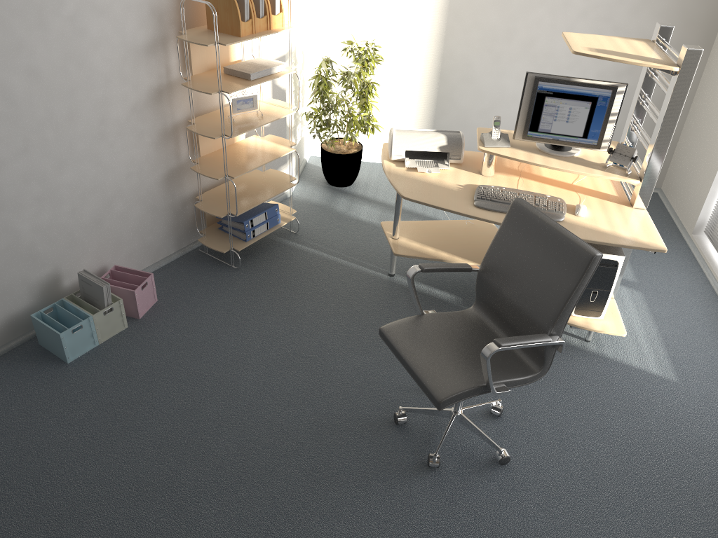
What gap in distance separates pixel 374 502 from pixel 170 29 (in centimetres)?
262

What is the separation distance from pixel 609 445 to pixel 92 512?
7.45ft

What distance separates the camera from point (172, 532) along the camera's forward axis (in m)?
2.42

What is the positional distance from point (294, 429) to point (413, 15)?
3.31m

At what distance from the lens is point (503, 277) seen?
2.65m

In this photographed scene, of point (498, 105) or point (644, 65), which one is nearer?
point (644, 65)

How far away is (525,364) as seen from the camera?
2.59 meters

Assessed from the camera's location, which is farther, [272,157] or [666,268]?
[666,268]

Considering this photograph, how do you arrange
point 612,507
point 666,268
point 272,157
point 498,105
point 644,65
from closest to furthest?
point 612,507
point 644,65
point 272,157
point 666,268
point 498,105

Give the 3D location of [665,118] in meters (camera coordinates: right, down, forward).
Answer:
(1.50, -0.74, 3.04)

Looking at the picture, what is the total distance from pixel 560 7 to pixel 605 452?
3.24 metres

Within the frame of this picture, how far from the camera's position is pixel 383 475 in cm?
269

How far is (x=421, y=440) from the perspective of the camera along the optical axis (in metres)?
2.87

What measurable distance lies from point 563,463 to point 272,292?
187 cm

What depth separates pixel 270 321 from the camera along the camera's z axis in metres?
3.51

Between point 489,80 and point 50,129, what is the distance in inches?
128

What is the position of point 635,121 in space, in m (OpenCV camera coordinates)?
(1.57, -0.84, 3.53)

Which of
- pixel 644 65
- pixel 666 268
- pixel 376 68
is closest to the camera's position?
pixel 644 65

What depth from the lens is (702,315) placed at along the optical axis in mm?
3788

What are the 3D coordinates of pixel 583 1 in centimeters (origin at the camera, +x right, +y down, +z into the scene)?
(162, -194, 449)

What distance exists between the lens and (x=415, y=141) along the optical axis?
3.60 meters

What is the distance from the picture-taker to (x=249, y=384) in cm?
310

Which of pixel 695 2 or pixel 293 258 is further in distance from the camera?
pixel 695 2
